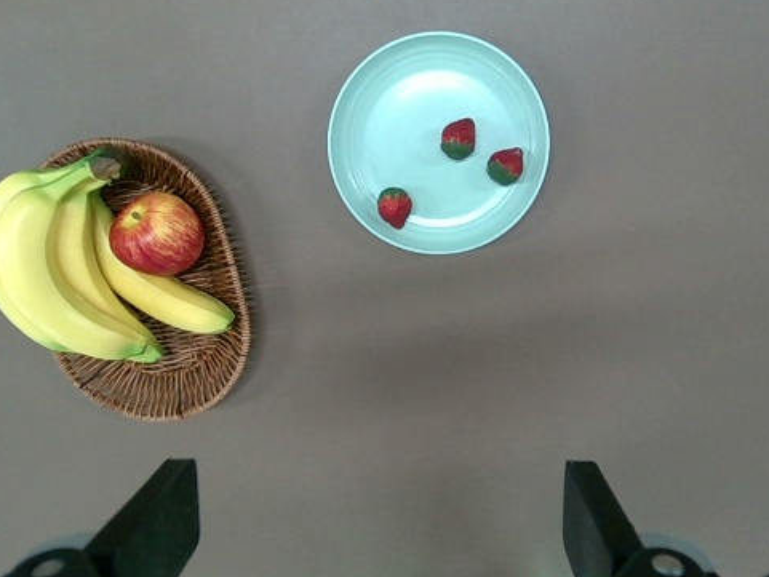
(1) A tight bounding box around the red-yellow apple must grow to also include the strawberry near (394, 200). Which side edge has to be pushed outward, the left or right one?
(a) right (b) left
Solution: (a)
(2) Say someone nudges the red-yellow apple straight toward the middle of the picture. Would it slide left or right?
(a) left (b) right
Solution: (b)
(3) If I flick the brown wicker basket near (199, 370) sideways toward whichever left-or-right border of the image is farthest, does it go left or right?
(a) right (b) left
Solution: (a)
